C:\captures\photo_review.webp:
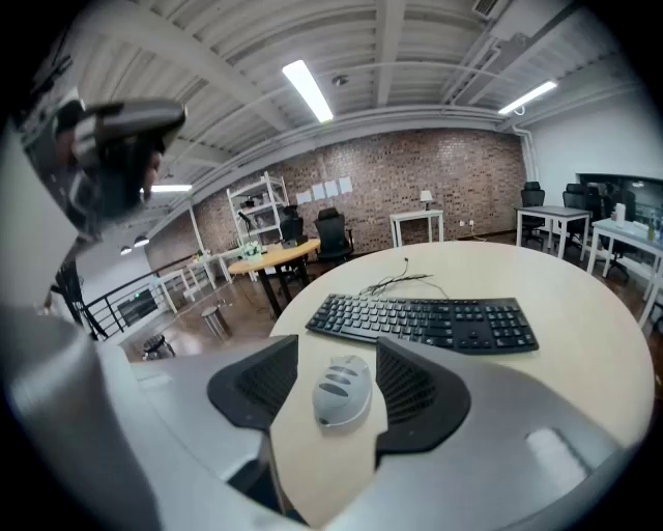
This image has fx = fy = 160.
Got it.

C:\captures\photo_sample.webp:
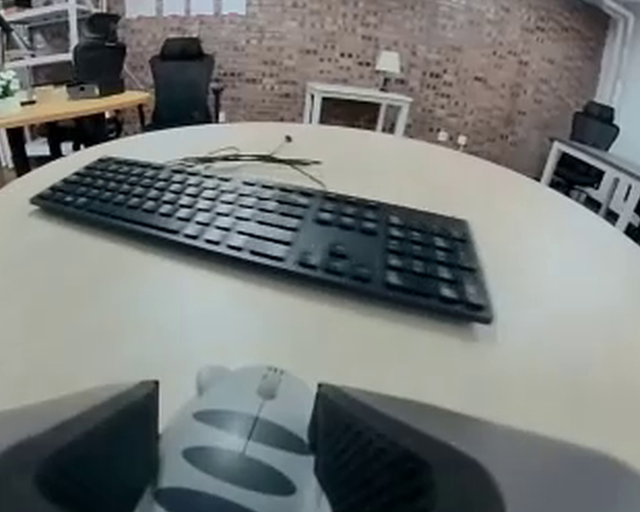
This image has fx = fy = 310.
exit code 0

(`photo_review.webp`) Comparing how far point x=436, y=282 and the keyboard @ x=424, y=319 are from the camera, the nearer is the keyboard @ x=424, y=319.
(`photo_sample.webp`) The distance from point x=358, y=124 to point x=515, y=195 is 2.86 m.
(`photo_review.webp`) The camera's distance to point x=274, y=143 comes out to 2.54 m.
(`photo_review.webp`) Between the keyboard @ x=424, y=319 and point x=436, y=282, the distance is 0.21 m.
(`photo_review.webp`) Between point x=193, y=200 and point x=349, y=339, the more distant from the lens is point x=193, y=200.
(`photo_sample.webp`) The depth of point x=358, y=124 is 3.14 m.
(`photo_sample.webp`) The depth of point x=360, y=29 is 2.67 m.
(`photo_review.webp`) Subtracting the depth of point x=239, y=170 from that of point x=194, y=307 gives -0.51 m.
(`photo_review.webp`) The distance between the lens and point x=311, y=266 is 3.36 m.
